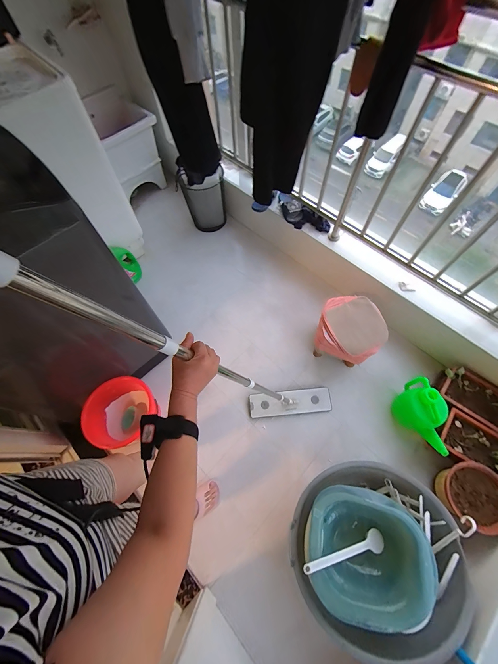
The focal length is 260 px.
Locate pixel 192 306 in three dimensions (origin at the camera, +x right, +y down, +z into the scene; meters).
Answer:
(-0.356, -0.160, 1.615)

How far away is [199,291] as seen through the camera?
1675 mm

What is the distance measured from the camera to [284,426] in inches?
47.57

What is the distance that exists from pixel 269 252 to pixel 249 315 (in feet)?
1.514

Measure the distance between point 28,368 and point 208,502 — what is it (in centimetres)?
82.9

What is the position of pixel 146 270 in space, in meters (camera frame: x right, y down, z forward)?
(-0.650, -0.391, 1.635)

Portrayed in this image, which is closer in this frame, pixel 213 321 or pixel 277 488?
pixel 277 488

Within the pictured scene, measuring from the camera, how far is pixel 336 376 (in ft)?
4.210

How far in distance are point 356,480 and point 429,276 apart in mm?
937

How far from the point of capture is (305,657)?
31.67 inches

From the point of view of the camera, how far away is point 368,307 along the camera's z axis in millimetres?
1186

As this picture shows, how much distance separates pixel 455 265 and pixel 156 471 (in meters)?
1.287

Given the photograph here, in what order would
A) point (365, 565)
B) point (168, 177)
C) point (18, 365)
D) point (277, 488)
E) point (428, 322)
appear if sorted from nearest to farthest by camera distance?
1. point (18, 365)
2. point (365, 565)
3. point (277, 488)
4. point (428, 322)
5. point (168, 177)

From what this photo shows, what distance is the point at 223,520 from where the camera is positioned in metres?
1.078

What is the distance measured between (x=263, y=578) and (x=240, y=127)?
208.4 cm

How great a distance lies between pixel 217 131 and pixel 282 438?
161.3 centimetres

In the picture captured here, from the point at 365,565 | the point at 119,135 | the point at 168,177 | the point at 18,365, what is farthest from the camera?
the point at 168,177

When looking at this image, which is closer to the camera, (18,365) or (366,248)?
(18,365)

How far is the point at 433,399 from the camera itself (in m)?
1.048

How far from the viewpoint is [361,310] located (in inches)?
46.93

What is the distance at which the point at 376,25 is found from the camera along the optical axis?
0.792 metres

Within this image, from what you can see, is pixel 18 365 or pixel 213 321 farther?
pixel 213 321

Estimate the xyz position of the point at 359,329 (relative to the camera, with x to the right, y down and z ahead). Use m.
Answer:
(0.508, -0.012, 1.182)
